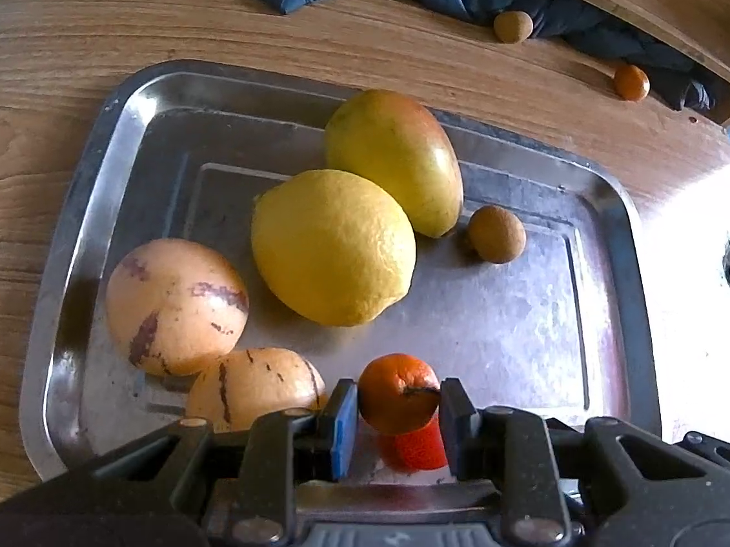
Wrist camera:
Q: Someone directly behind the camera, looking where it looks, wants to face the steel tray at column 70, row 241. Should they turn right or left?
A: left
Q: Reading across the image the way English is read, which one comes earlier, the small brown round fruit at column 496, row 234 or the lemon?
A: the lemon
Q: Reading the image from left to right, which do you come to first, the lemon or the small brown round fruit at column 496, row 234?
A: the lemon
